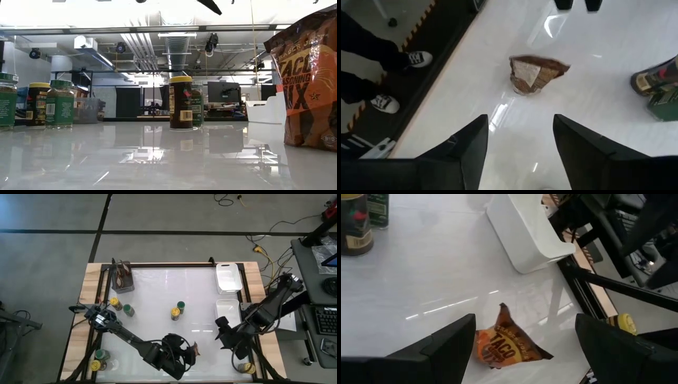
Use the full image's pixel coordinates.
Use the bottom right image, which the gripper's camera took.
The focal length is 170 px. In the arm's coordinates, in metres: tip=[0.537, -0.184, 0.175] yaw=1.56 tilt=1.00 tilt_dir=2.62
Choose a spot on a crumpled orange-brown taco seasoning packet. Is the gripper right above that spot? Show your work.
Crumpled orange-brown taco seasoning packet: pixel (501, 344)
Going straight down, the gripper lands at: (443, 350)
Gap right in the image ≈ 0.040 m
Gap up in the image ≈ 0.001 m
Image right, in the arm's axes = (cos(yaw), sin(yaw)) = (cos(1.56), sin(1.56)) = (0.011, 1.000)
Image up, in the arm's axes = (-sin(yaw), cos(yaw)) = (-1.000, 0.011)
Move = gap right × image right + gap up × image up = 0.040 × (0.011, 1.000) + 0.001 × (-1.000, 0.011) = (-0.001, 0.040) m
Target = tip + move = (0.537, -0.184) + (-0.001, 0.040) = (0.536, -0.144) m
Length of the move = √((-0.001)² + 0.040²) = 0.040 m
Lined up (within 0.02 m)? 0.040 ≥ 0.02, so no
